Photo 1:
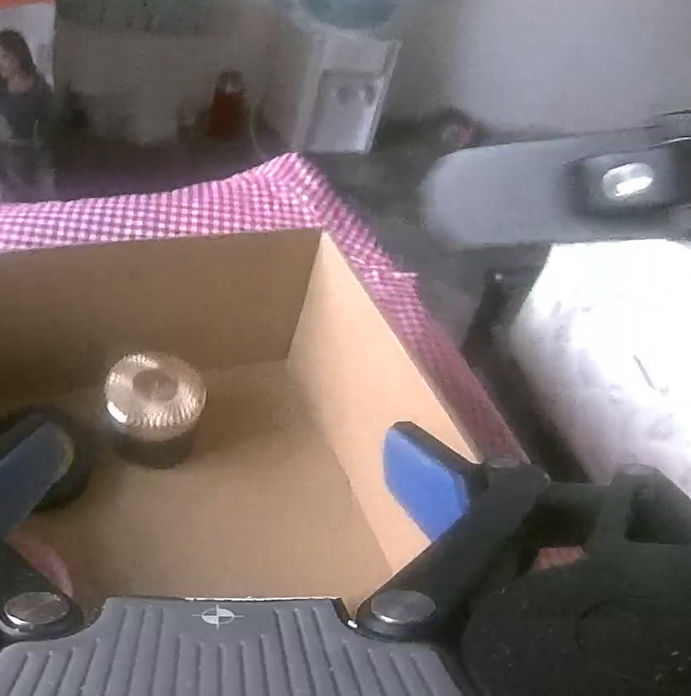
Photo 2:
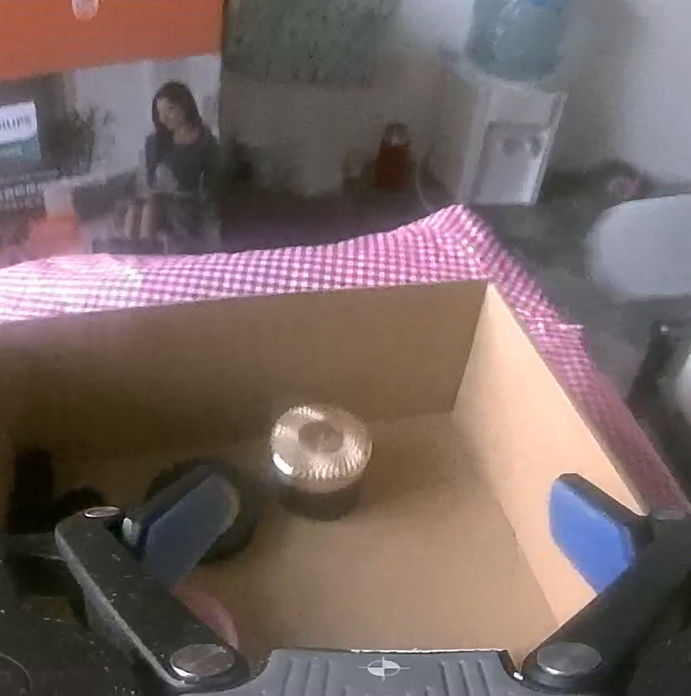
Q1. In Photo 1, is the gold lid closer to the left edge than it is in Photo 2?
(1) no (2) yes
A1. 2

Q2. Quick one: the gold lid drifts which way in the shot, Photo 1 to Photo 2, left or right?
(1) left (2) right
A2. 2

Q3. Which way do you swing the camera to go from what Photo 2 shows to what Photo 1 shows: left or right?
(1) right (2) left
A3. 1

